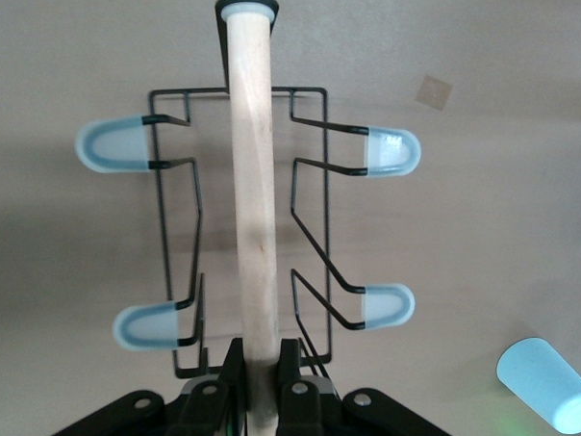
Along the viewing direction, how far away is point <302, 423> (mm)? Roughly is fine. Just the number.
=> 93
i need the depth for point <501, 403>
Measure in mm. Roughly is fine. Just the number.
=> 487
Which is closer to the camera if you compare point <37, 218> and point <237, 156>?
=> point <237, 156>
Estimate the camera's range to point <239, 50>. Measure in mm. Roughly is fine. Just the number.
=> 119
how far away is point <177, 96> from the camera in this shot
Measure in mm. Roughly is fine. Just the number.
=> 301
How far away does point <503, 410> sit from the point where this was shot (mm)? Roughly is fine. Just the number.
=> 493
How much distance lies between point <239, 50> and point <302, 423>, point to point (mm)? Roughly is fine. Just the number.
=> 110
